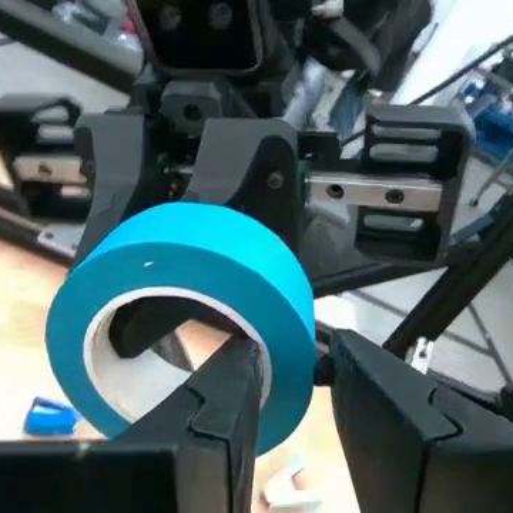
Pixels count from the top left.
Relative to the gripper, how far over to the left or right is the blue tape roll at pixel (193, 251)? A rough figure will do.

Measured sideways from the fingers, the position of the blue tape roll at pixel (193, 251) is 21 millimeters left.

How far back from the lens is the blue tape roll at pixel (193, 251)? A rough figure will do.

From the viewpoint of this photo, the blue tape roll at pixel (193, 251) is 89 millimeters away.

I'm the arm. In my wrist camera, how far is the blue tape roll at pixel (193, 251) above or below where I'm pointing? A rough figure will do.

From the hand camera's perspective, the blue tape roll at pixel (193, 251) is offset from the gripper centerline by 27 millimeters up.

